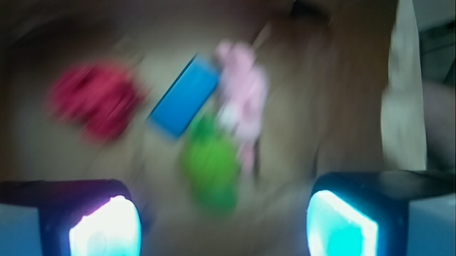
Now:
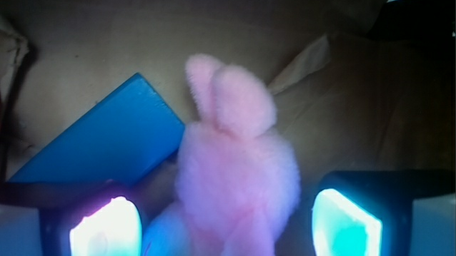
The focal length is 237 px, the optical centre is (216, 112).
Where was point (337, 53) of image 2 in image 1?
[277, 13]
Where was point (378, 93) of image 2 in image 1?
[301, 28]
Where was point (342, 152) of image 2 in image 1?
[289, 60]
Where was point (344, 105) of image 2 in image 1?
[286, 38]
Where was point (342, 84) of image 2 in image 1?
[282, 28]
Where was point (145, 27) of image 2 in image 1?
[183, 21]
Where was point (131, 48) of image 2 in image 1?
[180, 33]
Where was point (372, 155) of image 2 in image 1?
[304, 58]
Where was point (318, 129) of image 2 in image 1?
[275, 52]
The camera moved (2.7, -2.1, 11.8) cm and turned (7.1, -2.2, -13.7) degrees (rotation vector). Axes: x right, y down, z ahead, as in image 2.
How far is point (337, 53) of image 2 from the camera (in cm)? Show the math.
In image 1: (277, 13)
Lens distortion: small
With the camera's turn undone = (277, 13) rotated by (-7.1, 2.2, 13.7) degrees = (302, 62)
Shift in x = 302 - 337 = -35 px
Pixels from centre = 302 - 216 = 86 px
Depth = (focal length * move right - pixels from centre * move ahead) / shift = (237 * 2.7 - 86 * 11.8) / (-35) = (639.9 - 1014.8) / (-35) = -374.9 / (-35) = 10.7 cm
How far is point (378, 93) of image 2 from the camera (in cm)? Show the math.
In image 1: (301, 28)
Lens distortion: too large to triangulate
Estimated depth ≈ 10.5 cm
